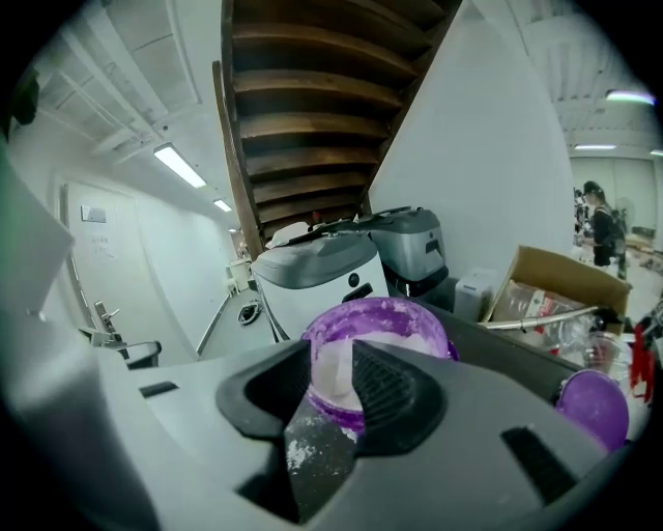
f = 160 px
Prompt: The point at (386, 274): less than 400 mm from camera?
Response: no

Prompt: The tub @ (385, 313): less than 100 mm from camera?
Response: no

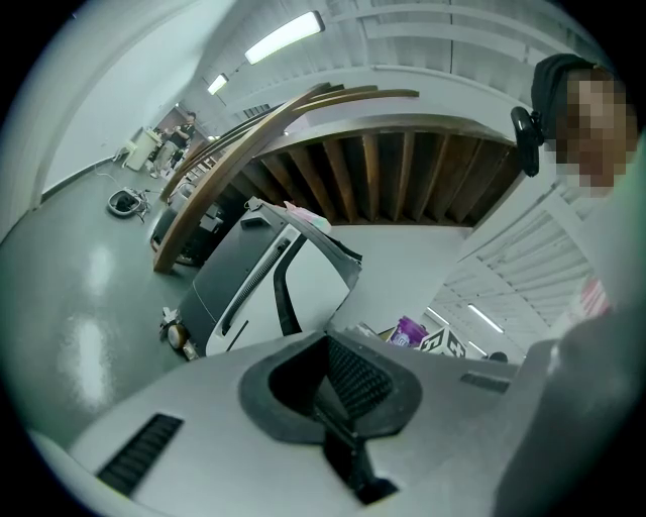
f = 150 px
Prompt: The machine @ (262, 283): less than 300 mm from camera?
Response: no

Prompt: The point at (201, 183): less than 500 mm from camera?
Response: no

